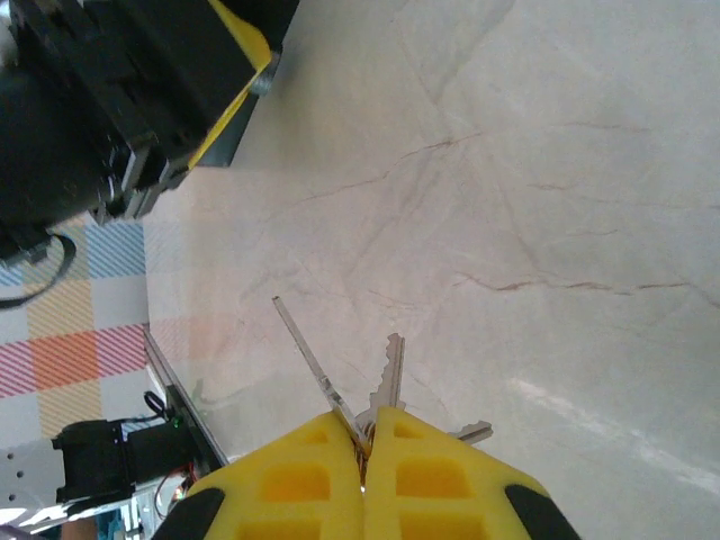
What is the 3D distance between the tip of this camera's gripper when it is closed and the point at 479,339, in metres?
0.070

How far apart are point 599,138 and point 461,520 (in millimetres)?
97

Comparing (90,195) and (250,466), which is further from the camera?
(90,195)

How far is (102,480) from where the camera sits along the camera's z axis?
0.432 meters

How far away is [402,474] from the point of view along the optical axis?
7.0 cm

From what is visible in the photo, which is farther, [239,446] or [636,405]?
[239,446]

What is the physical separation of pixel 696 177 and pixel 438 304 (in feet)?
0.287

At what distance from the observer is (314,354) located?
0.809 ft

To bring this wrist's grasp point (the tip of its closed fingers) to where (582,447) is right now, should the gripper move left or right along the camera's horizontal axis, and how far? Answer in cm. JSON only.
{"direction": "right", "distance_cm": 6.2}

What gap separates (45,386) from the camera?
27.54 inches

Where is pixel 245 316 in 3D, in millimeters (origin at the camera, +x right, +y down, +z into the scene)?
(-82, 34, 334)

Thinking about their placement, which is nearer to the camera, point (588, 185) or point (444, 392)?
point (588, 185)

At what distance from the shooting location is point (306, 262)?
0.806ft

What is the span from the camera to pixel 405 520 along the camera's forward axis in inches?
2.26

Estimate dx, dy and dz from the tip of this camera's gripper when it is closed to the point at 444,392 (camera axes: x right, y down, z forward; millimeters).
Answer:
(32, 10, 72)

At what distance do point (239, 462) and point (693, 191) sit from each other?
0.107 meters

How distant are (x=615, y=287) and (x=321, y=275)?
0.149 m

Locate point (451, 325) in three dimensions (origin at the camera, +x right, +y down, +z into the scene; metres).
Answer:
(0.035, 0.019, 0.159)

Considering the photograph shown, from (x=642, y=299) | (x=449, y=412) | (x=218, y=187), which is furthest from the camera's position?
(x=218, y=187)

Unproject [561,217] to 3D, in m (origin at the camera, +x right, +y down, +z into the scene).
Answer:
(0.057, -0.015, 0.121)

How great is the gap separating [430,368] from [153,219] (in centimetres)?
53.9

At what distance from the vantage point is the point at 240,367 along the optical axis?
0.358 metres

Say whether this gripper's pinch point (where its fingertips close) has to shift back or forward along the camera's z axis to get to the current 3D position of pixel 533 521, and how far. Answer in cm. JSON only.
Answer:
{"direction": "back", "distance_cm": 3.7}

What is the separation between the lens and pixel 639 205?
104 millimetres

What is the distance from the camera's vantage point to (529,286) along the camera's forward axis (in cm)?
13.1

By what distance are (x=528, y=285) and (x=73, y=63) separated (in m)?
0.155

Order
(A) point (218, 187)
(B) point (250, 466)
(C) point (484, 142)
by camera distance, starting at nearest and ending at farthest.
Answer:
(B) point (250, 466)
(C) point (484, 142)
(A) point (218, 187)
